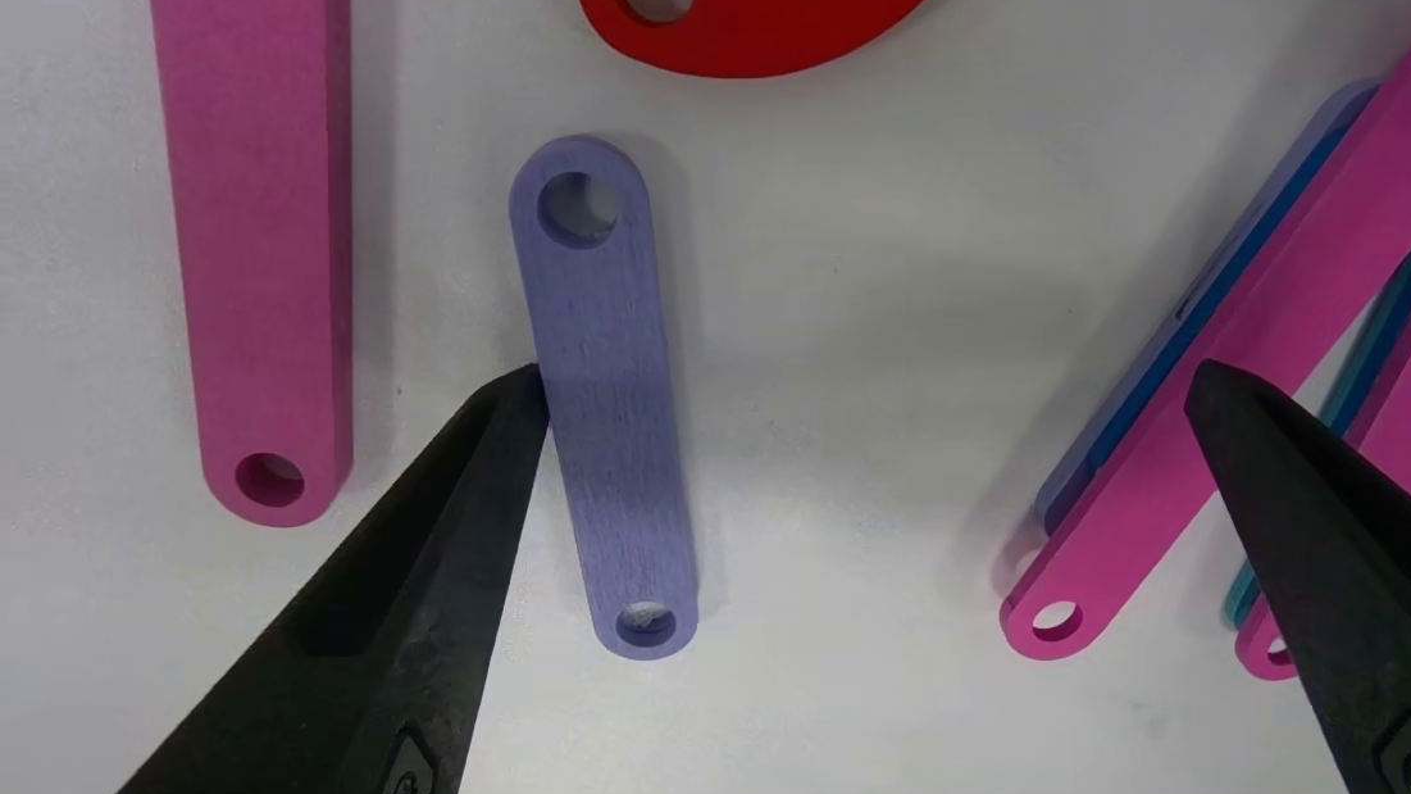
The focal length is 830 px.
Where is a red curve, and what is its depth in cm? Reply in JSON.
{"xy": [750, 12], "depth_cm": 9.9}
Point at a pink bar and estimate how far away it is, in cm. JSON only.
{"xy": [256, 243], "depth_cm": 10.3}
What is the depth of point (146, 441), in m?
0.119
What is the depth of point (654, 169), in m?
0.112
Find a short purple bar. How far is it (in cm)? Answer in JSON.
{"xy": [608, 391], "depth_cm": 12.0}
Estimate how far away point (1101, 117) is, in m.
0.118
